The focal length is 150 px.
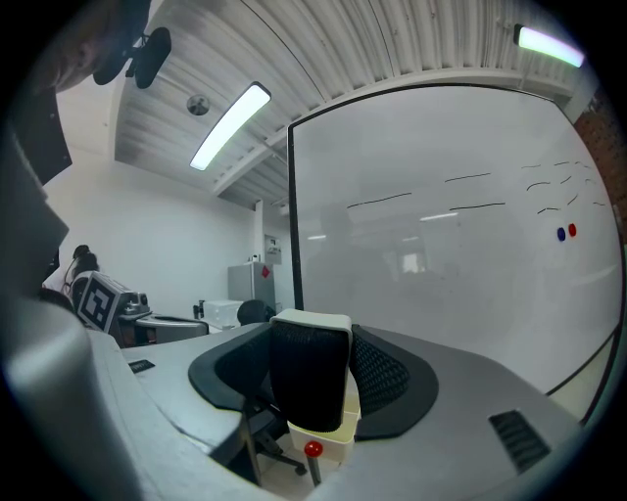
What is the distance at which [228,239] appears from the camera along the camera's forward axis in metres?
2.438

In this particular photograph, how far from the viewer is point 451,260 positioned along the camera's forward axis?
199 mm

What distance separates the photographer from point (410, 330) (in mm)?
211

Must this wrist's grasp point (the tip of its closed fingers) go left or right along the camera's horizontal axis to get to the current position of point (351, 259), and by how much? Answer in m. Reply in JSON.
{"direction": "right", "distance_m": 0.078}

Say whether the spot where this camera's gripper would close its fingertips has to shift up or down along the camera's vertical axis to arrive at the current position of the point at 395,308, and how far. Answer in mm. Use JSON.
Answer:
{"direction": "down", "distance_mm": 48}

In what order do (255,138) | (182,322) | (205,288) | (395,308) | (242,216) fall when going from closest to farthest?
(182,322), (395,308), (255,138), (205,288), (242,216)

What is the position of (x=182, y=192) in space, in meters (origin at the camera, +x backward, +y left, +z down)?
(-1.809, 2.093, -0.939)

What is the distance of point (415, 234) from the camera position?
0.760 ft

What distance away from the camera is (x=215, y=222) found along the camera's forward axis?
2.259m

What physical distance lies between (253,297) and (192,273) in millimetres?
1003

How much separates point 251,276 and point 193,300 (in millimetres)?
965

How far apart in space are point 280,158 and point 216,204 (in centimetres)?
149.9

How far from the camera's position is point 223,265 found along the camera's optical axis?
227.9 centimetres

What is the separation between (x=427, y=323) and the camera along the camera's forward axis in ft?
0.659

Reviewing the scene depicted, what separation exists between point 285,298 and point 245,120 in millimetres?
3020

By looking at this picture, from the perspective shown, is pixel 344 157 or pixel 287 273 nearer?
pixel 344 157

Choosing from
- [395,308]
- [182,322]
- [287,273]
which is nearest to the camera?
[182,322]

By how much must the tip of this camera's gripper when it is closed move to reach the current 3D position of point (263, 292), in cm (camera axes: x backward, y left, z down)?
(-203.9, 76.8, 57.5)

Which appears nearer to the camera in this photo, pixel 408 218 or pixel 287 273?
pixel 408 218

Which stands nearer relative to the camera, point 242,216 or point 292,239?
point 292,239

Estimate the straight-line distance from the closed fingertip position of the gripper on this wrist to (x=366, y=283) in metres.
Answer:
0.183

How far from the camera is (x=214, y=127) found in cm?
94.6

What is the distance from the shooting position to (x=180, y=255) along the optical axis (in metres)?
1.717

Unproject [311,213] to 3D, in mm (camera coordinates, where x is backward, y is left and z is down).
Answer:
(-330, 7, -85)

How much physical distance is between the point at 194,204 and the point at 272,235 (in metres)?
1.609

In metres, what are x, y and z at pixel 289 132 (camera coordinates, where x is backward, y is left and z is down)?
(-0.417, 0.082, -0.400)

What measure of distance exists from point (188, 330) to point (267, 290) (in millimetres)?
2202
